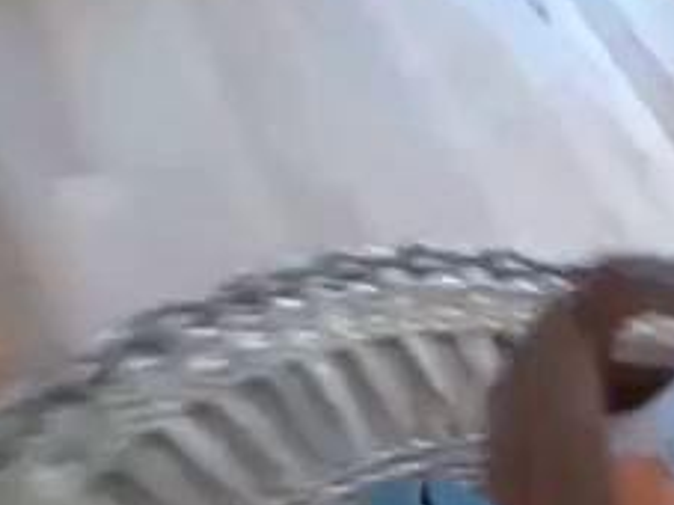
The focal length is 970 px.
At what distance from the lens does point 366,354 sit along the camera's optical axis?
26.7cm

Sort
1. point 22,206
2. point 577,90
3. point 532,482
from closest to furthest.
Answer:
point 532,482 < point 22,206 < point 577,90

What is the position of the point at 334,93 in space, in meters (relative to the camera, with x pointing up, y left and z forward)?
(0.053, 0.001, 0.337)

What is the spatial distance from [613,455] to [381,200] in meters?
0.129

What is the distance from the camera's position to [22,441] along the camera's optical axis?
22.9 cm

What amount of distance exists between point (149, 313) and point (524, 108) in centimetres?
16.5

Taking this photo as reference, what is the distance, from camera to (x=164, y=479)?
230 mm

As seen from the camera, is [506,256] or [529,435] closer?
[529,435]

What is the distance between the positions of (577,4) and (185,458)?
0.264 meters

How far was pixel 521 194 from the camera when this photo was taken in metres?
0.326

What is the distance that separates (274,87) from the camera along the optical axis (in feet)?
1.091

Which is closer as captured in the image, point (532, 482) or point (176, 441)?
point (532, 482)

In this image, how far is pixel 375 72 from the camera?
1.144 ft

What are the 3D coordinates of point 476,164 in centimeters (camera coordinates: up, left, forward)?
(2.9, -4.7, 33.0)

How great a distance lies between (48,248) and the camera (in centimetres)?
27.0

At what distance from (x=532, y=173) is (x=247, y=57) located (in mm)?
105

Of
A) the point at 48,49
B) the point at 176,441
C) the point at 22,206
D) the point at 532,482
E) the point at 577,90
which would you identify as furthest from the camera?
the point at 577,90

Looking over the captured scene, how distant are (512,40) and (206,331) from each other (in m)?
0.188

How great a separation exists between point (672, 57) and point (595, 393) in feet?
0.739

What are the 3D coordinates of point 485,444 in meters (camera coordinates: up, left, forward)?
(-0.051, -0.040, 0.253)

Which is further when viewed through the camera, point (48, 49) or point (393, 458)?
point (48, 49)

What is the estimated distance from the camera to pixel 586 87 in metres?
0.371

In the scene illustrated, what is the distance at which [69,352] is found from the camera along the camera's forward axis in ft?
0.822
